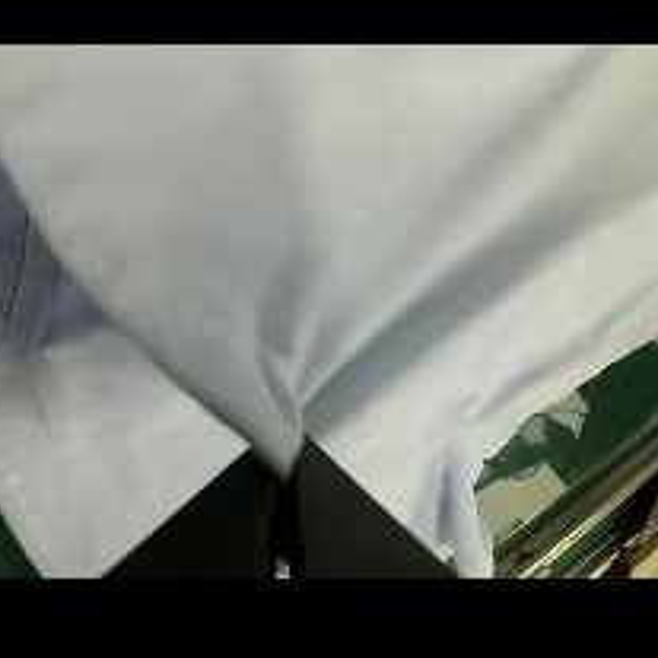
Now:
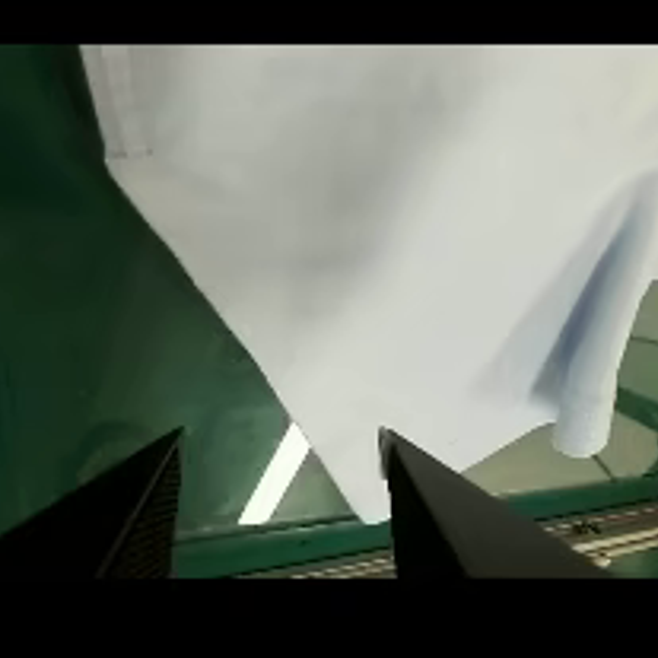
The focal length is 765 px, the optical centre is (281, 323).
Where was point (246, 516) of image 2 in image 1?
out of view
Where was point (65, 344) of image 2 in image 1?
out of view
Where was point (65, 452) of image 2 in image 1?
out of view
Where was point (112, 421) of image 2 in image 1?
out of view
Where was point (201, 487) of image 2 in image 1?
out of view
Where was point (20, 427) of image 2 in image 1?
out of view
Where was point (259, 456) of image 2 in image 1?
out of view
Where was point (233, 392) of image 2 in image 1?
out of view
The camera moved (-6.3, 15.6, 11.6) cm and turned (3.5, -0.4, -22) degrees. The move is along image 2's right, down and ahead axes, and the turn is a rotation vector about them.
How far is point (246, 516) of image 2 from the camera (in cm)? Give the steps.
Match in image 1: out of view, so can't triangulate
Depth ~ 30.5 cm
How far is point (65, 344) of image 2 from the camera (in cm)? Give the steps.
Match in image 1: out of view, so can't triangulate
Depth ~ 21.4 cm
